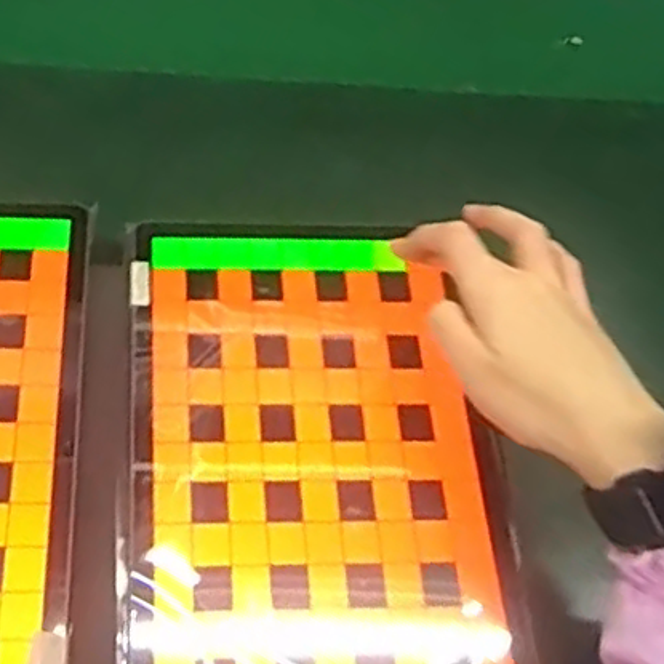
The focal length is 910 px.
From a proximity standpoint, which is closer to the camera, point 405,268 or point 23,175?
point 405,268

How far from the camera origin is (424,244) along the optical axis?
1.396 feet

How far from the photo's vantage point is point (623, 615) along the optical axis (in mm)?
355

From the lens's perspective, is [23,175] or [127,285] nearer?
[127,285]

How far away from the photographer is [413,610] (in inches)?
15.71

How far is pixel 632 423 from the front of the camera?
366 millimetres

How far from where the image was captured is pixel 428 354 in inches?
17.74

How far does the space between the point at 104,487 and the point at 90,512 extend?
0.012 metres

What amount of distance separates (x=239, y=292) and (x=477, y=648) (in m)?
0.188

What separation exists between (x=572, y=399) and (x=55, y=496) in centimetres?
21.5

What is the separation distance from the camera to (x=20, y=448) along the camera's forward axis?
389mm

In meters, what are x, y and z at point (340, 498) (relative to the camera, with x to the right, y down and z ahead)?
(0.002, 0.072, 0.412)

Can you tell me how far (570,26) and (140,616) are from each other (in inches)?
18.99

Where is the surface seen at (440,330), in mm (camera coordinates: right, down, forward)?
(45, -2, 403)

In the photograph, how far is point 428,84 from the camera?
57.8 cm

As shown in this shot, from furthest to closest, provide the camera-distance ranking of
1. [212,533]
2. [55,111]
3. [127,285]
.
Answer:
1. [55,111]
2. [127,285]
3. [212,533]

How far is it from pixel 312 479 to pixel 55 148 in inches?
10.07

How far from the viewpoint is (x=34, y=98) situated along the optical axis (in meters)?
0.512

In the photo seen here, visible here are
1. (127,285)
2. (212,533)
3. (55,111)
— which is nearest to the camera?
(212,533)

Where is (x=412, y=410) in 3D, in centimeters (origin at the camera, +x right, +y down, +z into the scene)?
(3.5, 3.5, 43.6)

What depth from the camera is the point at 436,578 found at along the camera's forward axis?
0.407 meters

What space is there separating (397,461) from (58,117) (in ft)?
0.916
